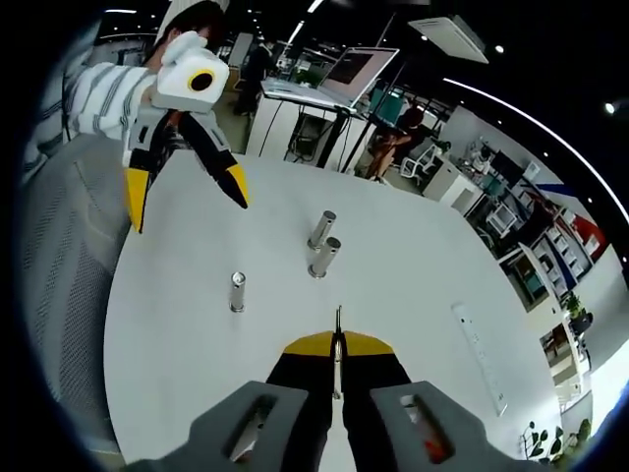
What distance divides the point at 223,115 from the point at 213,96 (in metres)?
3.550

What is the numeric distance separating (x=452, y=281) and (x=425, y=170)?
3310 mm

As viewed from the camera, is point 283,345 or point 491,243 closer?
point 283,345

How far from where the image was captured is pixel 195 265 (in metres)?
0.223

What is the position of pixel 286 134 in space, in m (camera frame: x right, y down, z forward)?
(-0.378, -0.973, 1.702)

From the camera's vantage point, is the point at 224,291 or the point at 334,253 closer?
the point at 224,291

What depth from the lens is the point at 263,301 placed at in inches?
9.22

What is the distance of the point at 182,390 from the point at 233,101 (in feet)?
16.410

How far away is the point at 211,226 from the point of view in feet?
0.899

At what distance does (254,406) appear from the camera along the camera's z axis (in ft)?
0.155

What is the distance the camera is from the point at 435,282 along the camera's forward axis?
0.398m

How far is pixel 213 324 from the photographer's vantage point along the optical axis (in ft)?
0.616

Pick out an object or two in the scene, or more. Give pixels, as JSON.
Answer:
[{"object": "held cotter pin", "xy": [337, 346]}]

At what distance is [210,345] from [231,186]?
170 millimetres

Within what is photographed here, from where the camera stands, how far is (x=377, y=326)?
10.65 inches

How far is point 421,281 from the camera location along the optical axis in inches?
14.97

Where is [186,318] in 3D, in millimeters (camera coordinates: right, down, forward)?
(-153, 84, 176)

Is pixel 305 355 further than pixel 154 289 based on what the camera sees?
No
